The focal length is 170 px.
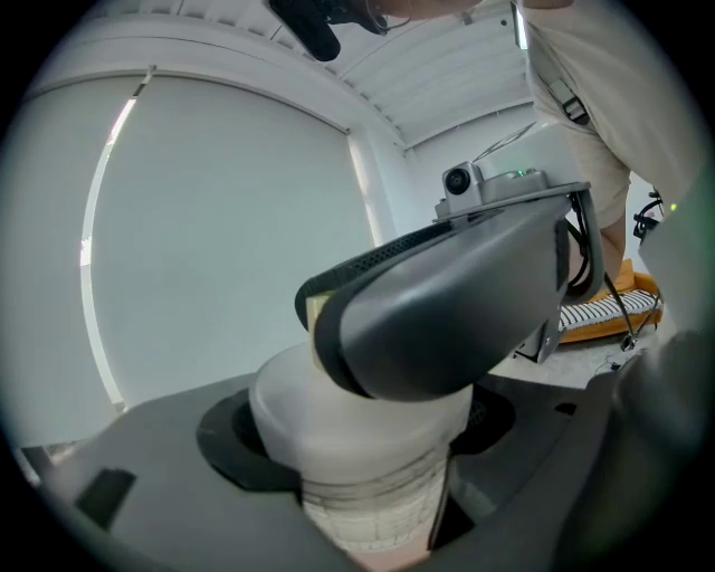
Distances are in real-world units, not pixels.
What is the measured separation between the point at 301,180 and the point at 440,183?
6.331 ft

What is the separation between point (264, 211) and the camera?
781 millimetres

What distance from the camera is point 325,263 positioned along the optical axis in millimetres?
1059

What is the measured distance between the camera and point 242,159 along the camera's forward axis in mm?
685

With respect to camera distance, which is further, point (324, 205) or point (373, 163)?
point (373, 163)

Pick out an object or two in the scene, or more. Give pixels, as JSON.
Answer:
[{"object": "frosted white cylindrical container", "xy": [303, 419]}]

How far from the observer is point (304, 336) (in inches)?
33.94

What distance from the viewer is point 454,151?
5.811 ft

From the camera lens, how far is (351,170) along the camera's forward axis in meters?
1.428

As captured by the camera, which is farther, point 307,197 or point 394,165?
point 394,165

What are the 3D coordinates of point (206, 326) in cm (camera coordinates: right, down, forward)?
(-61.6, 17.2, 52.4)

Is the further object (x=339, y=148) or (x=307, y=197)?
(x=339, y=148)

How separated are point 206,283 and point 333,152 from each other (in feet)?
4.666

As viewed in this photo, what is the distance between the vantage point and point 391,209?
1429 mm

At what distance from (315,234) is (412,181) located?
74.14 inches

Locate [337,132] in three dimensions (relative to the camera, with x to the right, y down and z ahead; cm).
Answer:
(-22.5, -154.0, 135.8)

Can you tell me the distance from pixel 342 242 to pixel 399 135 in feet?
6.424

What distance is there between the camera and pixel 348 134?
144.5cm
